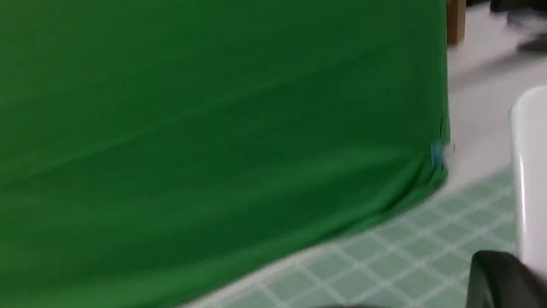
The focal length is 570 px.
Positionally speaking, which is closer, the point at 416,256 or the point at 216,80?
the point at 216,80

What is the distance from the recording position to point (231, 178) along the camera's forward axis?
566 mm

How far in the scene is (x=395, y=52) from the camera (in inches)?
25.37

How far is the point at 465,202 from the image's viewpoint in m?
0.688

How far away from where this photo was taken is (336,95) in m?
0.613

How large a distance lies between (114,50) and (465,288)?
0.384 meters

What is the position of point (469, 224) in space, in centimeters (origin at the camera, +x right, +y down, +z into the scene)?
(22.5, 8.1, 64.2)

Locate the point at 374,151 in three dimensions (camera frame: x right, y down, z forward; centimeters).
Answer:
(11.9, -0.3, 66.5)

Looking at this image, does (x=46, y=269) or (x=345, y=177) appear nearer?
(x=46, y=269)

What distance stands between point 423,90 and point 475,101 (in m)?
0.374

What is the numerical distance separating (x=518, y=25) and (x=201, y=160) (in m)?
1.256

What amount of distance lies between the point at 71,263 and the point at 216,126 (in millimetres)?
171

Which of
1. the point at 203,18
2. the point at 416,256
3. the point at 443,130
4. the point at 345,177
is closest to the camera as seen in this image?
the point at 203,18

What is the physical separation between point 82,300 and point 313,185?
0.831ft

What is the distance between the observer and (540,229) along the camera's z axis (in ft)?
0.318

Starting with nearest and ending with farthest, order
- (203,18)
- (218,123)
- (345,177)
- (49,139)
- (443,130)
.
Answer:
(49,139), (203,18), (218,123), (345,177), (443,130)

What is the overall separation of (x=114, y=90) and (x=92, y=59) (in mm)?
31

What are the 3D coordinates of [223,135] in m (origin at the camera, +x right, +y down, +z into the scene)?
(-0.047, -0.018, 0.550)

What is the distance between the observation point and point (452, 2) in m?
1.343

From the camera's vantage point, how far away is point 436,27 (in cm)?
67.6

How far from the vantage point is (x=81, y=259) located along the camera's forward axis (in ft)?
1.649

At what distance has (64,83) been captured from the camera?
1.509ft

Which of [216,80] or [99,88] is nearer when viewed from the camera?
[99,88]
